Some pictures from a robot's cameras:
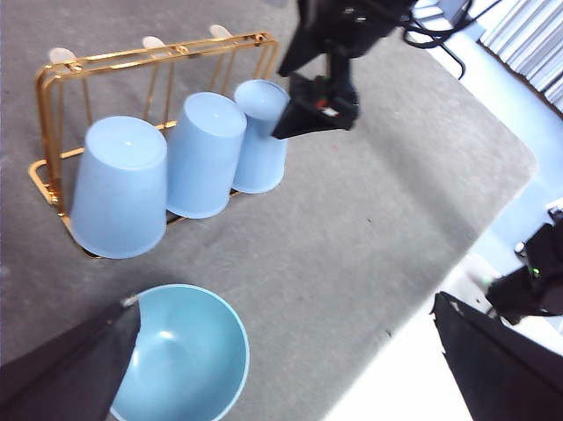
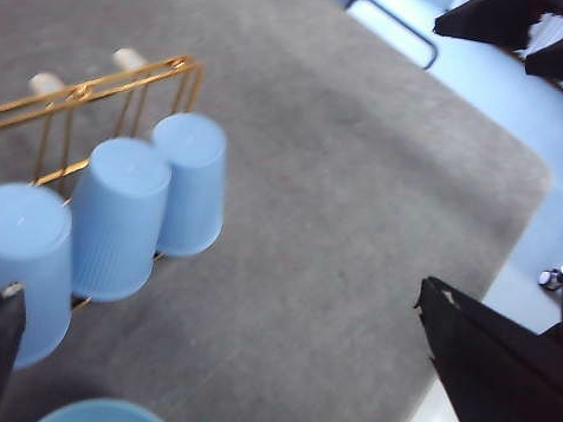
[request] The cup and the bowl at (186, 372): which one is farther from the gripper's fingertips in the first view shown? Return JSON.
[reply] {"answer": "bowl"}
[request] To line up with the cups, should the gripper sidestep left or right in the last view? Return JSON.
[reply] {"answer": "left"}
